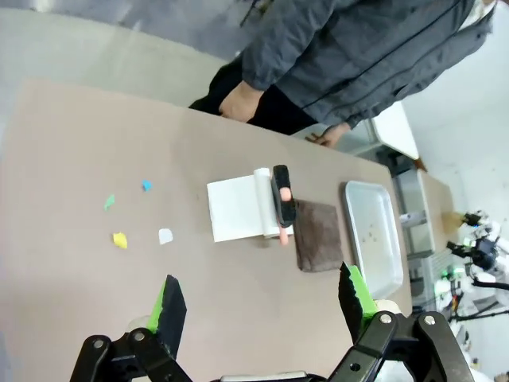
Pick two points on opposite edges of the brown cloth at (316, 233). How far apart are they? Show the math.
Actual size ~ 16.3 cm
Edges: (313, 202), (321, 270)
Size in pixels = sqrt((321 - 313)**2 + (270 - 202)**2) = 68 px
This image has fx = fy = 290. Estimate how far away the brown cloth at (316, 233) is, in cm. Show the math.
Depth = focal length * actual size / size in pixels = 290 * 16.3 / 68 = 69.5 cm
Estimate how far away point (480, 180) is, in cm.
292.9
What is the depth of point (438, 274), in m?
1.897
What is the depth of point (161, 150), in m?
0.446
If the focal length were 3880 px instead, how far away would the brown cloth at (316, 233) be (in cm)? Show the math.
Depth = focal length * actual size / size in pixels = 3880 * 16.3 / 68 = 930.1 cm
